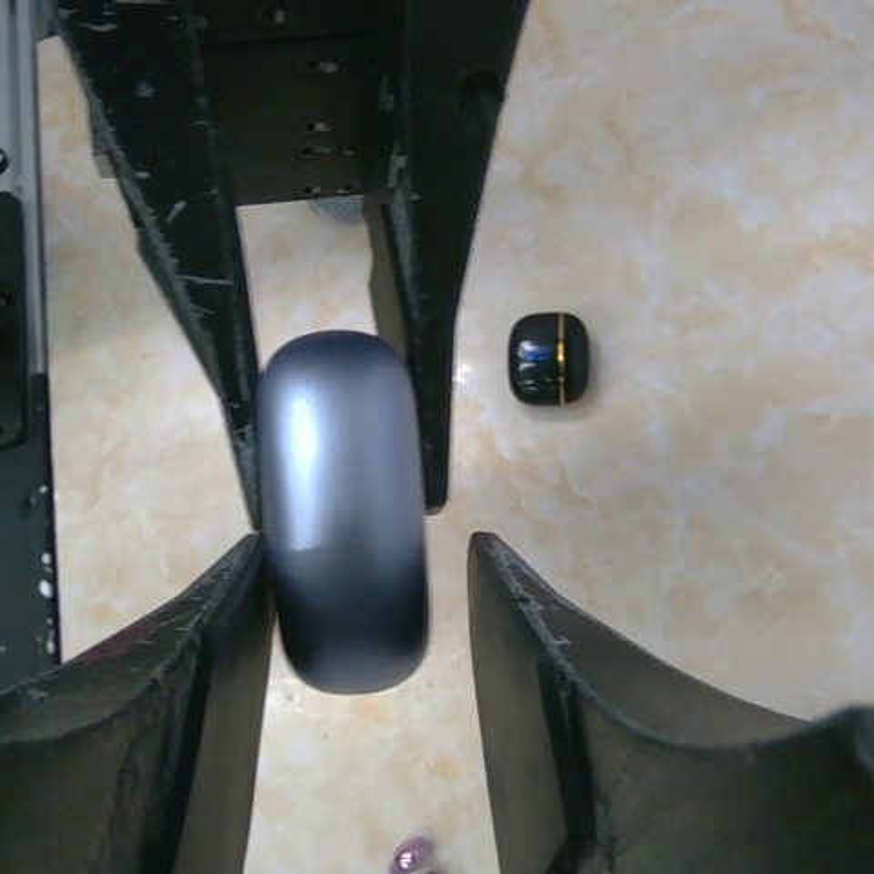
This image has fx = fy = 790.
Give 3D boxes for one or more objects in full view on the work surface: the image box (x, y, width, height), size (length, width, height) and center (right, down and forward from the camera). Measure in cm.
small black cube: [508, 311, 82, 95], [4.6, 4.2, 2.4], [6.2, -4.0, 43.8] cm

